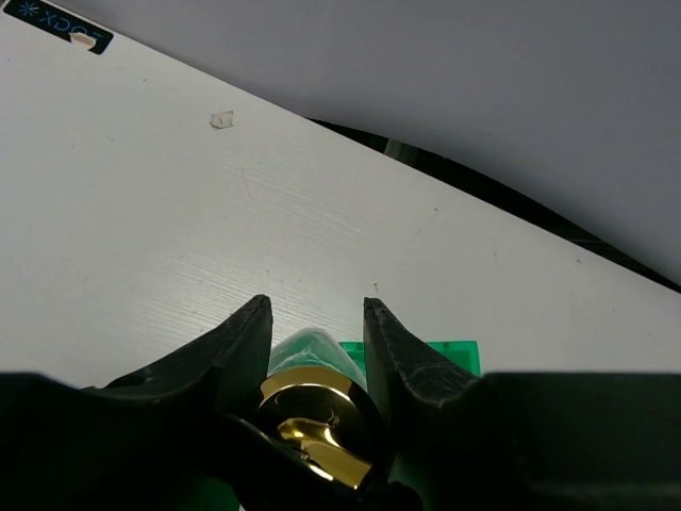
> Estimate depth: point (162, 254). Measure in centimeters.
about 44 cm
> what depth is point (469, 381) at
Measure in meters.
about 0.08 m
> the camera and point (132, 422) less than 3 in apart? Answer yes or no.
yes
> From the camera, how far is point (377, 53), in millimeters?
about 444 mm
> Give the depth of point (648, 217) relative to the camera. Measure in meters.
about 0.54 m
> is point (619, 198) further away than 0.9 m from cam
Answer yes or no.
no
